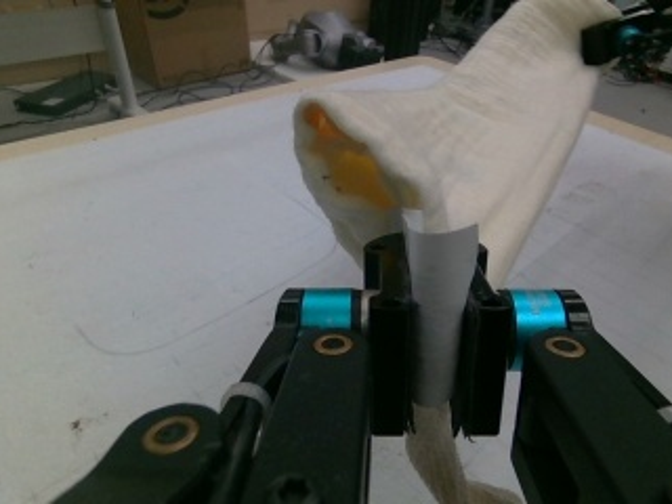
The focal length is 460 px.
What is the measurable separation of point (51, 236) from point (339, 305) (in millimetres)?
254

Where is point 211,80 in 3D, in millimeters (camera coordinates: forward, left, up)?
(2406, 637, 882)

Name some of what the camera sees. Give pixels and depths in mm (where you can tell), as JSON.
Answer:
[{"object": "white label strip", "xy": [435, 305], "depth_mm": 83}, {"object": "cloth", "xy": [477, 137]}]

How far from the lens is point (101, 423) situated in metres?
0.185

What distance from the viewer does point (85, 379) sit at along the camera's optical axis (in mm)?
201

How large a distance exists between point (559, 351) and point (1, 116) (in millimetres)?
2406

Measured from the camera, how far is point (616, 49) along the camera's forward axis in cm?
26.6

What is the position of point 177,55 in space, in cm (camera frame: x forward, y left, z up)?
(223.9, 75.0, 93.7)

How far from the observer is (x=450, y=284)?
0.082m

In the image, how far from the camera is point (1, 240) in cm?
27.3

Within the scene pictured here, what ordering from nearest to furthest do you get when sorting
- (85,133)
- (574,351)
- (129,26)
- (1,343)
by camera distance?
1. (574,351)
2. (1,343)
3. (85,133)
4. (129,26)

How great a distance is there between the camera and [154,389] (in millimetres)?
197

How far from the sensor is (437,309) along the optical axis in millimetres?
83

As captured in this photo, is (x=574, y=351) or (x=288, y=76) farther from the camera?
(x=288, y=76)

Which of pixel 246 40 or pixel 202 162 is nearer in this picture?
pixel 202 162

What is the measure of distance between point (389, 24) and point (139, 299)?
4.503 ft

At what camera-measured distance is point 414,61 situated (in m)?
0.646

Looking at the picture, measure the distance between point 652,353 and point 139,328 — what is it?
0.250 m
